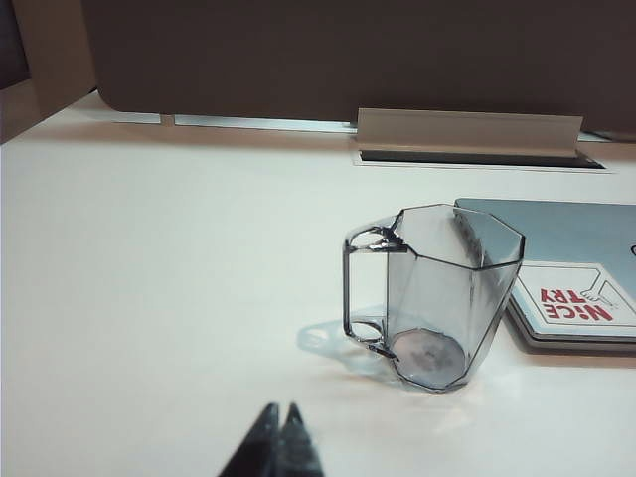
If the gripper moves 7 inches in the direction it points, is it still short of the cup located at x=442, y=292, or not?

no

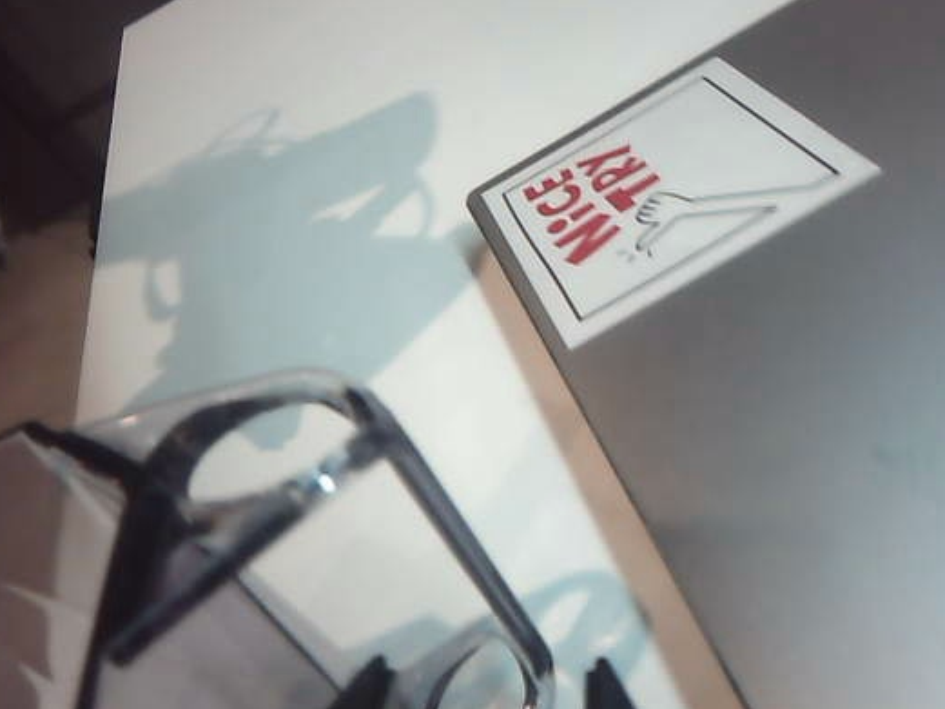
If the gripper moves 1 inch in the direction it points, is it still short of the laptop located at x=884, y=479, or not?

yes

